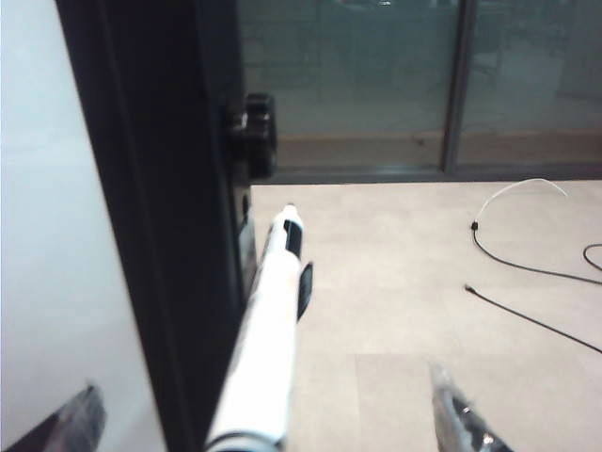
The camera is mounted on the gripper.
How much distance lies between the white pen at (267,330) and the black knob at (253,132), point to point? 5 centimeters
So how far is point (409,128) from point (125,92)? 216 centimeters
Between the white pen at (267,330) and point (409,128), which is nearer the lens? the white pen at (267,330)
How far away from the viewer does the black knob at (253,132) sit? 11 centimeters
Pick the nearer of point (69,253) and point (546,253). point (69,253)
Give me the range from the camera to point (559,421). 100 centimeters
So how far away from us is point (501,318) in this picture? 132 centimeters
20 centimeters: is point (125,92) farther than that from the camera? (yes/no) no
